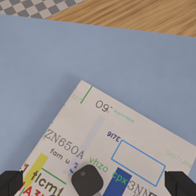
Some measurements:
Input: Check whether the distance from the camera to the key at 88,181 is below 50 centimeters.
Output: yes
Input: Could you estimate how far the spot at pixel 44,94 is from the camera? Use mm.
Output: The spot at pixel 44,94 sits about 251 millimeters away.
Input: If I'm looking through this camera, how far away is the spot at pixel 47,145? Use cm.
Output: Depth: 21.6 centimeters.
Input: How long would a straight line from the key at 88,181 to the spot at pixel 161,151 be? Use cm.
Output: It's about 7.5 centimeters.
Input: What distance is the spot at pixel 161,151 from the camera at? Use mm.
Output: Around 222 millimeters.
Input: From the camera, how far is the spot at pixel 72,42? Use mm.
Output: Estimated at 274 millimeters.
